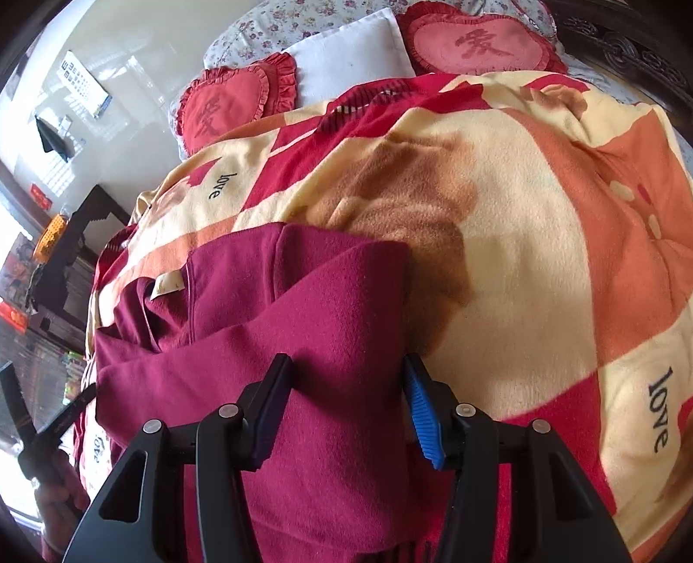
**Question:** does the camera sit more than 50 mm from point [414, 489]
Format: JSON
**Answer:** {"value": true}

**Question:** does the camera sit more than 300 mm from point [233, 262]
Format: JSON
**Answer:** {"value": false}

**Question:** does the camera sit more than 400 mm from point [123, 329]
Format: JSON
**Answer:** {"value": false}

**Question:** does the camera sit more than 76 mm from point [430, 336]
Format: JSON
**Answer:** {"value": true}

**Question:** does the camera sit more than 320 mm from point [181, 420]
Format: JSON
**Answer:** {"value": false}

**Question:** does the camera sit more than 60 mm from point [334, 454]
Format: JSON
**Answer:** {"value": true}

